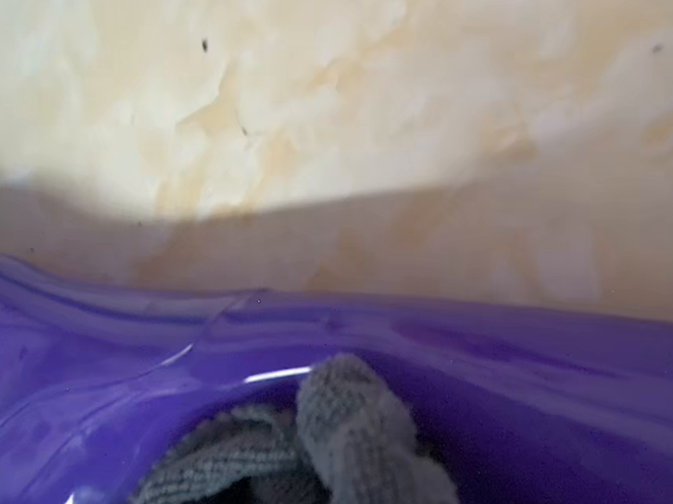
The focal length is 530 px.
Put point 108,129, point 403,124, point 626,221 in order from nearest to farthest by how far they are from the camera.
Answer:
point 626,221 → point 403,124 → point 108,129

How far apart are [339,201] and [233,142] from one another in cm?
3.7

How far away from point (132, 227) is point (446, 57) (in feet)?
0.360

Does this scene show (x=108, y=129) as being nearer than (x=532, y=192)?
No

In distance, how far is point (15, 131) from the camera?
0.199 meters

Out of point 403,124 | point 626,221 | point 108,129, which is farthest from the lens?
point 108,129

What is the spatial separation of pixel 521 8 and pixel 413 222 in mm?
50

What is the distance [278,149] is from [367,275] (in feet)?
0.129

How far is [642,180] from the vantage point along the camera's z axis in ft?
0.312

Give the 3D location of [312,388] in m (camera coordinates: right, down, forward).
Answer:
(-0.003, 0.020, 0.091)

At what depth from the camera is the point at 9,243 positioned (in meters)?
0.206

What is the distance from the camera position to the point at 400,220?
0.404 feet

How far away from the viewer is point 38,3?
18.6 cm

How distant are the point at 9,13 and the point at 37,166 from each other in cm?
5.4

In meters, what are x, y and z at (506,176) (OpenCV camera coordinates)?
(0.037, -0.015, 0.109)

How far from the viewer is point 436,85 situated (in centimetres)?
11.4

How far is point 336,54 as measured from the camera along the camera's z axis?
12.7 centimetres

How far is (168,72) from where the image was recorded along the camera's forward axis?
157 mm

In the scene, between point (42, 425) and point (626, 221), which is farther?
point (42, 425)

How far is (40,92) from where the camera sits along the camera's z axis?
189 mm

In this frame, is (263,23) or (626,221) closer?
(626,221)

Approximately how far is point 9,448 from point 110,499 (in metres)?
0.030

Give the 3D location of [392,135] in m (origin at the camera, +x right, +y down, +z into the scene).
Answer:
(0.014, -0.026, 0.121)
